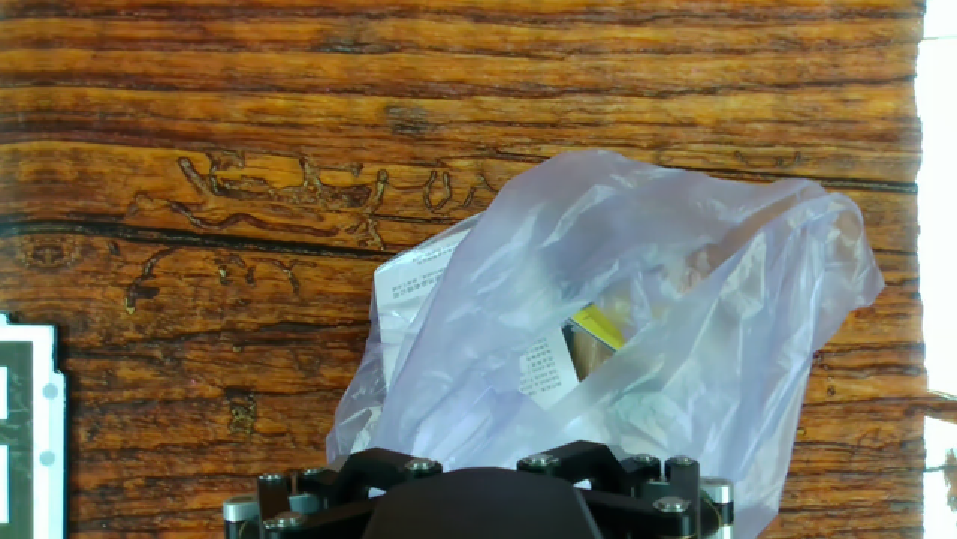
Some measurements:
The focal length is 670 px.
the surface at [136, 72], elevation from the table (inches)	0.0
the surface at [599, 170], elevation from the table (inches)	2.5
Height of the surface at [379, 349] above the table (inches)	2.1
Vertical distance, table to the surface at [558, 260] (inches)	2.8
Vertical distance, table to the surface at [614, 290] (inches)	2.8
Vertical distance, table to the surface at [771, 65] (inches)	0.0
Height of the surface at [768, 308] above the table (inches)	4.3
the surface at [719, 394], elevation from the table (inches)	4.5
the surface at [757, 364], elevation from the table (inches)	4.4
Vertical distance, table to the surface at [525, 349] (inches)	2.8
